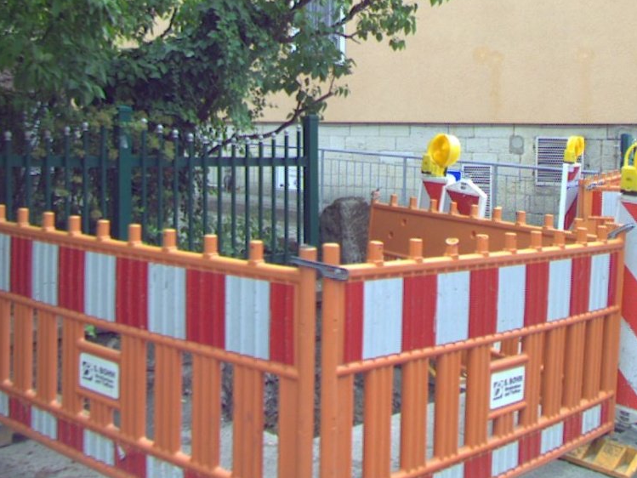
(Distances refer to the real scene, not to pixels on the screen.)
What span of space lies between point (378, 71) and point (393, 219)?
725cm

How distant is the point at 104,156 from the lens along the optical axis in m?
4.79

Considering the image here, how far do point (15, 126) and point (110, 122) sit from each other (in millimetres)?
572

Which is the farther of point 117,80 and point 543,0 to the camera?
point 543,0

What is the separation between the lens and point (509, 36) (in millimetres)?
11894

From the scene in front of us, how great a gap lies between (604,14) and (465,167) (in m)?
2.75

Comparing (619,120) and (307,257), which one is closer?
(307,257)

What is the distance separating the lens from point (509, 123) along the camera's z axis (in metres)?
12.1

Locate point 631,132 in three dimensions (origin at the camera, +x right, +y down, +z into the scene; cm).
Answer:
(369, -124, 1020)

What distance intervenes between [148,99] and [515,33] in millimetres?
7426

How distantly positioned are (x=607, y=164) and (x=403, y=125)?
2.91 metres

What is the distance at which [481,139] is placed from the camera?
12287 mm

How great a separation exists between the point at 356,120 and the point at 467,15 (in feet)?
7.44

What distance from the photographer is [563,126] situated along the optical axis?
38.6ft

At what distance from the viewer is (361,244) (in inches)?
242

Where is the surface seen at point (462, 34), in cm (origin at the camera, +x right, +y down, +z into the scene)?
(208, -284, 1213)

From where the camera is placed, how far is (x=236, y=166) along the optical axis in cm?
549

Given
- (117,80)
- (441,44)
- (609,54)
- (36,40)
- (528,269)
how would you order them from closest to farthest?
1. (36,40)
2. (117,80)
3. (528,269)
4. (609,54)
5. (441,44)

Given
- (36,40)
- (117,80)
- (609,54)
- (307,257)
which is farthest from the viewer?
(609,54)

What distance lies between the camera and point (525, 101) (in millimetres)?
11909

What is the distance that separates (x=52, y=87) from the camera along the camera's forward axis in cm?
414

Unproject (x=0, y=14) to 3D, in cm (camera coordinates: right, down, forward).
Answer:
(-165, -111, 418)

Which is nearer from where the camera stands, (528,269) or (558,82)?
(528,269)
